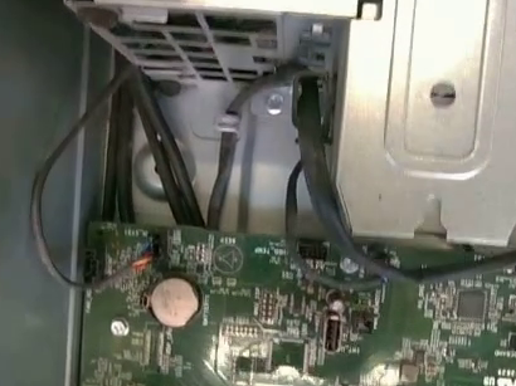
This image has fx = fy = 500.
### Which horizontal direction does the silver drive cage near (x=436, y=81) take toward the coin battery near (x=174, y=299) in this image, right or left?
left

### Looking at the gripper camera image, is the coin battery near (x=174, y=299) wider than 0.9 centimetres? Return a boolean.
True

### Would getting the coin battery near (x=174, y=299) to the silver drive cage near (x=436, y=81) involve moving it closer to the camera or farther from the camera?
closer

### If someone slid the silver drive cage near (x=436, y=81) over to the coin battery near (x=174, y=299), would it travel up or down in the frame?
down

